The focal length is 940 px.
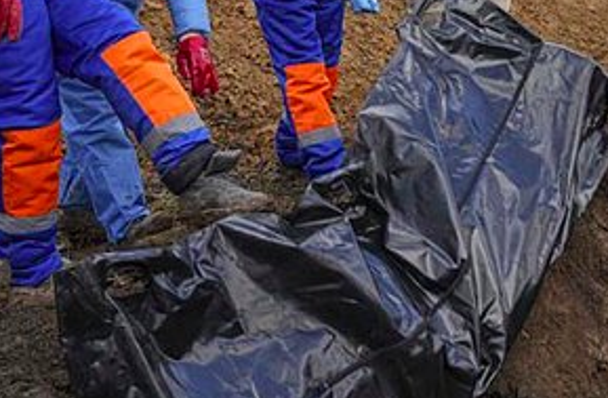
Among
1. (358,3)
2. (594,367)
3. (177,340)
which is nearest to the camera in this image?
(177,340)

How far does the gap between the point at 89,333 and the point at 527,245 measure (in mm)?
1091

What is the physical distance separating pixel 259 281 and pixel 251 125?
3764 millimetres

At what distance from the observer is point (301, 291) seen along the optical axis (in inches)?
87.0

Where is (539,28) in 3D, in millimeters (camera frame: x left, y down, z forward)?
(-2430, -1755, 9378)

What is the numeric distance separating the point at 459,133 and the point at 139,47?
101 centimetres

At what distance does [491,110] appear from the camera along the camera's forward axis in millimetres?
2639

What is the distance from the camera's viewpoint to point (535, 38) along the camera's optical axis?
2.79 meters

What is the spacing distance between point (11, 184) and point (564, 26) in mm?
7910

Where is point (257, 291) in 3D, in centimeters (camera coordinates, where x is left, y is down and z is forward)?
(10, 21, 222)

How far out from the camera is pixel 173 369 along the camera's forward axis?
2128mm

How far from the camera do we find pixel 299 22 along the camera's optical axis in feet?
12.6

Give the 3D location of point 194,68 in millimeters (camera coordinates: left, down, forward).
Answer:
(381, -465, 3381)

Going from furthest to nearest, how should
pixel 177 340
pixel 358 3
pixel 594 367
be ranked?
pixel 358 3
pixel 594 367
pixel 177 340

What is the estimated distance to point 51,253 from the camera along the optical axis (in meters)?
3.04

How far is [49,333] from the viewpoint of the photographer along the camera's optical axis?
2666 mm

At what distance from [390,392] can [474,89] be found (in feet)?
3.18

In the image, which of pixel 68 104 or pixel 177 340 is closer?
pixel 177 340

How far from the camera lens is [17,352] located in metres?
2.61

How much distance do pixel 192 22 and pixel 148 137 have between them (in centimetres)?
78

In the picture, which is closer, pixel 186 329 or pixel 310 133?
pixel 186 329

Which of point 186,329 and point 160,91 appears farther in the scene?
point 160,91

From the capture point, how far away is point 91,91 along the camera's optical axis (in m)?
3.56
